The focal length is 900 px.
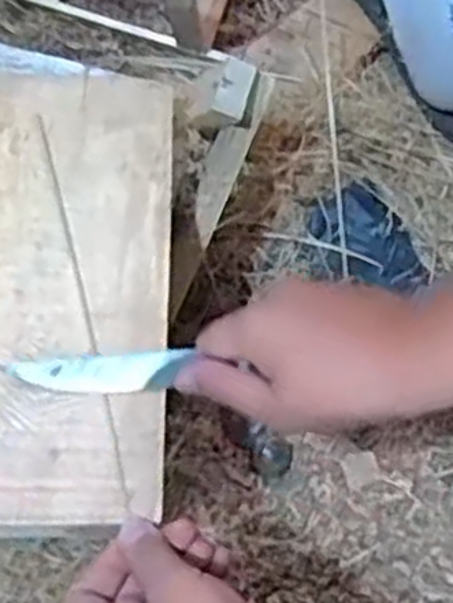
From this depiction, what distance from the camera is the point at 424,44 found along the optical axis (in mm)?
739

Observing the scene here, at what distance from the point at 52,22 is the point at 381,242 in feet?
1.243

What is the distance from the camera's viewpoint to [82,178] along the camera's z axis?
22.36 inches

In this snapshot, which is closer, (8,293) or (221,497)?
(8,293)

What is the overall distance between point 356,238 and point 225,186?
151mm

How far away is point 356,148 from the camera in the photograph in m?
0.750

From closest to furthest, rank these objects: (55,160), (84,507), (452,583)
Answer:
(84,507) → (55,160) → (452,583)

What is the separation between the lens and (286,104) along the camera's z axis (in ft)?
2.411

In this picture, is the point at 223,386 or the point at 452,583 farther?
the point at 452,583

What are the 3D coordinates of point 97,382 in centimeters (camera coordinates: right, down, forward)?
(-7.1, 4.3, 51.4)

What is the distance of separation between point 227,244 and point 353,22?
25.1 centimetres

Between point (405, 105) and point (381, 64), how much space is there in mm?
48

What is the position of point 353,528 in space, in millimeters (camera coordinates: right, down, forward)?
(95, 166, 695)

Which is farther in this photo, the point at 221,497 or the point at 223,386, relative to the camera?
the point at 221,497

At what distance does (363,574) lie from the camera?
69.6 cm

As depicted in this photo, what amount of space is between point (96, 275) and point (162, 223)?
0.176 feet

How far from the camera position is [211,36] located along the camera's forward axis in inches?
32.35

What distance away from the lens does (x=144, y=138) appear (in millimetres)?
583

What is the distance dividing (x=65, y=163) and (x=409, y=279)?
299 millimetres

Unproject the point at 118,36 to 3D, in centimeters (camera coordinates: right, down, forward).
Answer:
(-10.2, -24.9, 81.8)

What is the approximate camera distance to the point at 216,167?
0.611 meters

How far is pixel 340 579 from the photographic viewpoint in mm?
696

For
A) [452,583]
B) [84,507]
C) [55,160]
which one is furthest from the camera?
[452,583]
